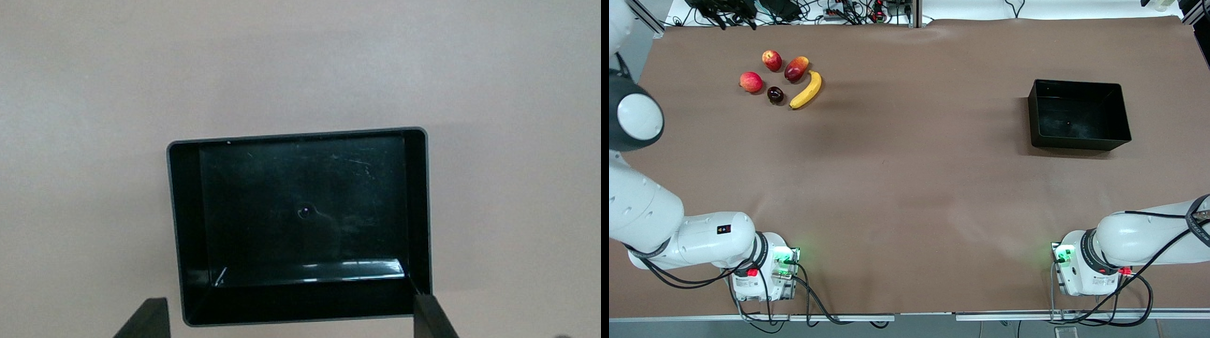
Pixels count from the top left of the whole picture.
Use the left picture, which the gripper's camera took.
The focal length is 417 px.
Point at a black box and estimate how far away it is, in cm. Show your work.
Position in the image: (295, 299)
Edges: (174, 234), (429, 220)
Span in pixels = sqrt((429 - 174)**2 + (234 - 220)**2) = 255 px
Physical span ~ 32.2 cm
Distance from the camera = focal length * physical span / span in pixels = 417 * 32.2 / 255 = 52.7 cm
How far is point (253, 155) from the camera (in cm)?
60.8
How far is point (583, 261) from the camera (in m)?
0.615
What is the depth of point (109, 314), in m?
0.644
